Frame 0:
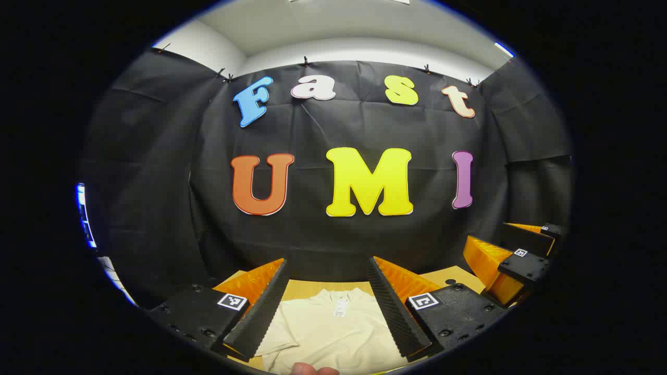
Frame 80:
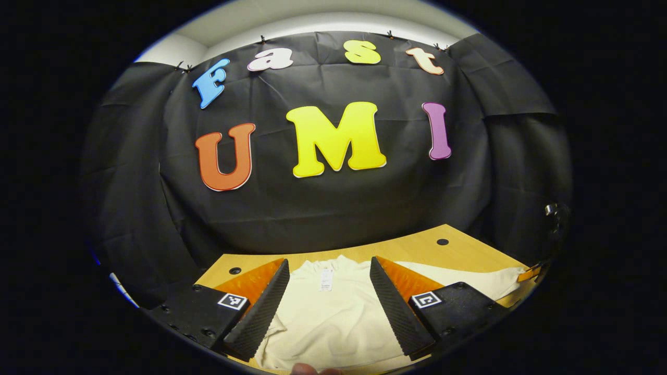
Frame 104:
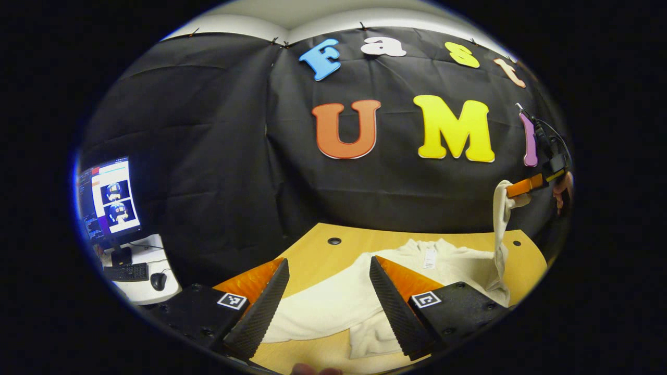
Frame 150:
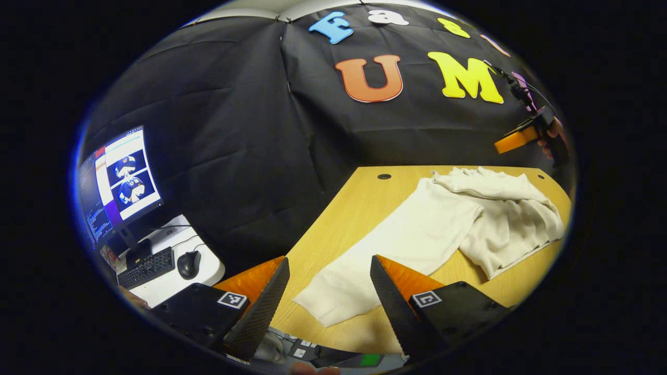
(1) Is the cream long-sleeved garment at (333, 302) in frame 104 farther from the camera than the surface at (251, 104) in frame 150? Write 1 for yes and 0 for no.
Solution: 0
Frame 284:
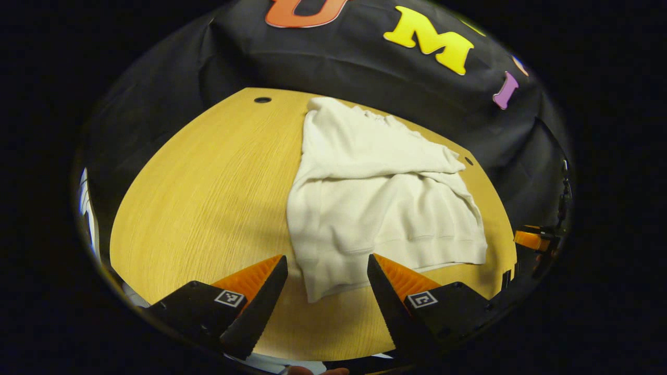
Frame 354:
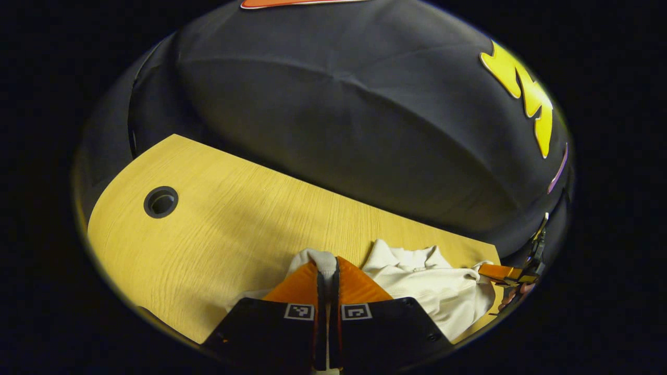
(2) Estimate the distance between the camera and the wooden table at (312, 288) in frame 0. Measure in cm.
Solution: 53.3 centimetres
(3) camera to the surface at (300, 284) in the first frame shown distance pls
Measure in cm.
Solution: 56.1 centimetres
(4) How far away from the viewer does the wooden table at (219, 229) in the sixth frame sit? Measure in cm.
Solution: 16.9 centimetres
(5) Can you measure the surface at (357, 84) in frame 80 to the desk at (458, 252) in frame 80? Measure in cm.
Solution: 81.1 centimetres
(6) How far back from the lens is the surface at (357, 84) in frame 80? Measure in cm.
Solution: 54.5 centimetres
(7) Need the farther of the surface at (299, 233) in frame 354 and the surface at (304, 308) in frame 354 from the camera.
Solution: The surface at (299, 233) in frame 354
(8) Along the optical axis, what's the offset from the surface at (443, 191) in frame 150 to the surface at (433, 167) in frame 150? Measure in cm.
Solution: 24.8 centimetres
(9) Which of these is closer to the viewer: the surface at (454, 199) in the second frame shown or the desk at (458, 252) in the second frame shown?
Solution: The desk at (458, 252) in the second frame shown
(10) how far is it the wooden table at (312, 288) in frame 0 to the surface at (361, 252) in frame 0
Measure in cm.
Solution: 25.2 centimetres
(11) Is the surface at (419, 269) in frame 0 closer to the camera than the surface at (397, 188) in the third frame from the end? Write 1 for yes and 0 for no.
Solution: 0
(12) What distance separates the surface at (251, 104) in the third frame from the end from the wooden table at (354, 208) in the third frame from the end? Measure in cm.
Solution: 65.6 centimetres
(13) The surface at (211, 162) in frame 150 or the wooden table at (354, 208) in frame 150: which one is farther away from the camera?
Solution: The surface at (211, 162) in frame 150
